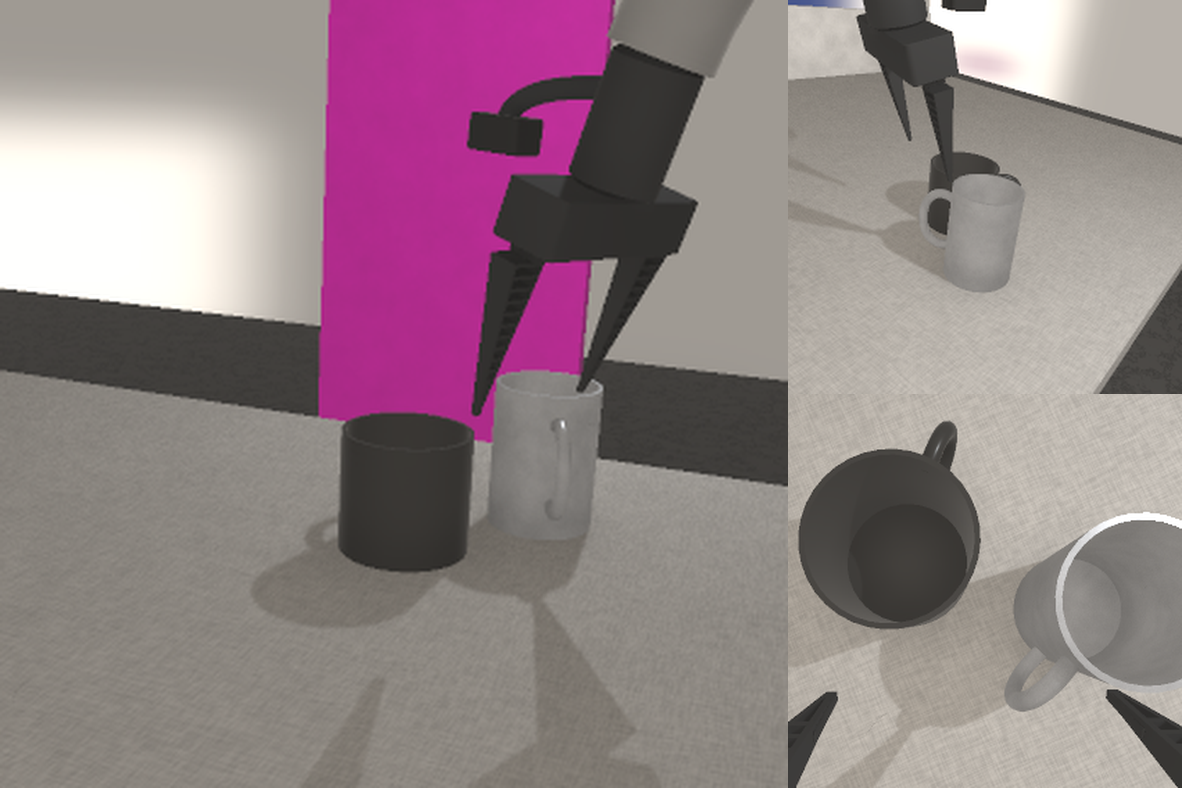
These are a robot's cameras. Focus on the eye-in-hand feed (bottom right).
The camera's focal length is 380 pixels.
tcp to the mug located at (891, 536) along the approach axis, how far About 13.3cm.
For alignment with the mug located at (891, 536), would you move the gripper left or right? Left.
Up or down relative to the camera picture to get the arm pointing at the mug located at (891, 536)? Up.
